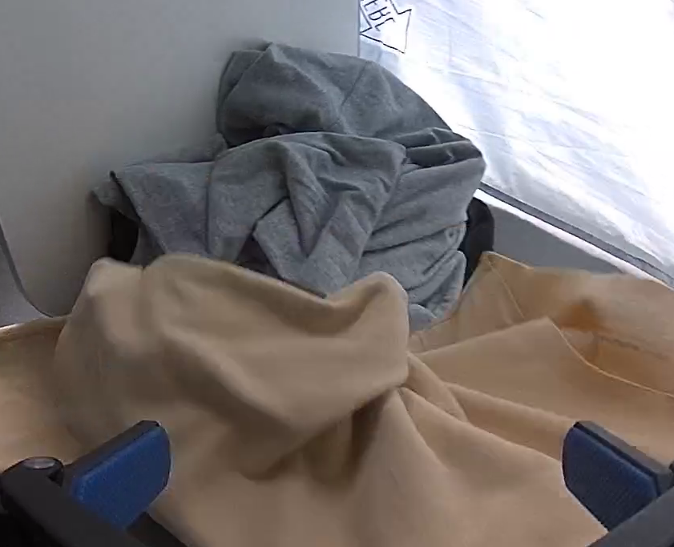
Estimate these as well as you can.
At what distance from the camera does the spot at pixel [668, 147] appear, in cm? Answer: Close to 48.8 centimeters.
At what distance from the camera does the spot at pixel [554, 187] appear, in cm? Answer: Close to 57.3 centimeters.
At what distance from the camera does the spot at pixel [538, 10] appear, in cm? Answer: Close to 49.1 centimeters.
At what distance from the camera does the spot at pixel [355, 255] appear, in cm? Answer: Close to 37.3 centimeters.
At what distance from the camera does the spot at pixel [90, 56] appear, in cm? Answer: Close to 33.2 centimeters.
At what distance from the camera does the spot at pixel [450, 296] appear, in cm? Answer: Close to 42.9 centimeters.
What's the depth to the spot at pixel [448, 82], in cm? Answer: Depth: 56.7 centimeters.
